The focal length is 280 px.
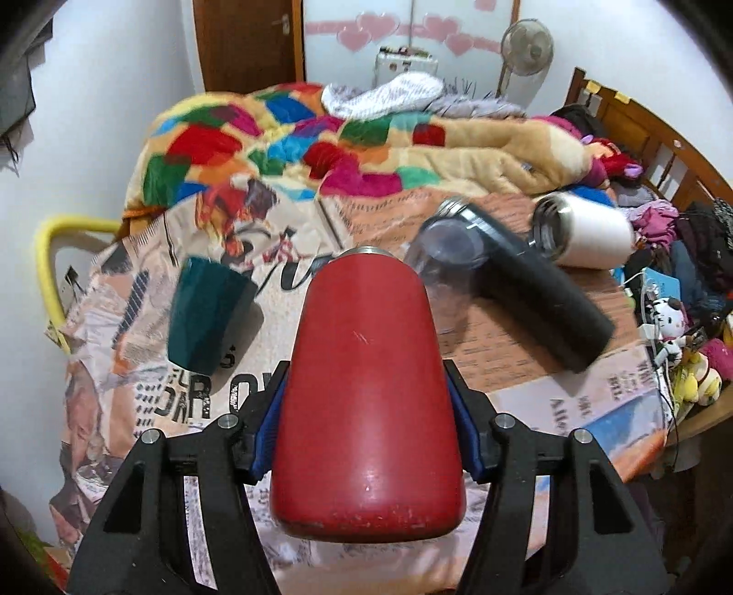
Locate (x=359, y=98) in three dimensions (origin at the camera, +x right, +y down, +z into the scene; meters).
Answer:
(-0.024, -0.645, 0.762)

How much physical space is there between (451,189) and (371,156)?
195 millimetres

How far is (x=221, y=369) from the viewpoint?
22.7cm

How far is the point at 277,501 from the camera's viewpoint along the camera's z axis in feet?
0.186

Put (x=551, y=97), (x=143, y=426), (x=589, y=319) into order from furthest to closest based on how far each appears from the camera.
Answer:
1. (x=551, y=97)
2. (x=143, y=426)
3. (x=589, y=319)

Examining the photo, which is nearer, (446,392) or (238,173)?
(446,392)

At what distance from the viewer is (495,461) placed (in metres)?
0.062

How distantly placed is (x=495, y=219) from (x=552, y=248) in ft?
0.288

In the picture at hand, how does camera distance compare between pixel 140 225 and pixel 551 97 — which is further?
pixel 551 97

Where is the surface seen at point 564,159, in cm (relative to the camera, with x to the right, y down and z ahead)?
(48.4, -33.2, 50.7)

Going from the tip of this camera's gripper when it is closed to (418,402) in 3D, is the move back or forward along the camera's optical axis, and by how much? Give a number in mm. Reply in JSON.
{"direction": "back", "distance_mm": 54}

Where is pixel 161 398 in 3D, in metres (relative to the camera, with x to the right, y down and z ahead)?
(-0.258, 0.130, 0.265)

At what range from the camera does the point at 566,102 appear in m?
1.017

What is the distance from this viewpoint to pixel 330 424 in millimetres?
68

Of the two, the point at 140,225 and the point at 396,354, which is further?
the point at 140,225

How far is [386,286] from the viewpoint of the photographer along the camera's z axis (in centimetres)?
10.8

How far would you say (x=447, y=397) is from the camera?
0.089 m

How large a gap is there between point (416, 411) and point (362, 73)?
213.9 cm

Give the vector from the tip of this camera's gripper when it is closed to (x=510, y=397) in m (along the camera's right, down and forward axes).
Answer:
(0.126, 0.055, 0.084)

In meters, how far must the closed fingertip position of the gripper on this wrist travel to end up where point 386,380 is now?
0.054

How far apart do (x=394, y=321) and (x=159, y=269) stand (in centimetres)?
51.3

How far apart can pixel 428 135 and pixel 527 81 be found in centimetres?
167.1

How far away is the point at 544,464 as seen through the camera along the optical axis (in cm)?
5.8

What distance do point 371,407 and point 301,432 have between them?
0.021 m

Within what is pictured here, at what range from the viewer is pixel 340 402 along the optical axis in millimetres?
73

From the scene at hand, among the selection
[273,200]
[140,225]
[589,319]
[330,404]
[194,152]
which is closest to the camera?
[330,404]

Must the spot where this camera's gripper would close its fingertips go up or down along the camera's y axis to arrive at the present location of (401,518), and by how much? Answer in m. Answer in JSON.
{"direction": "down", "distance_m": 0.017}
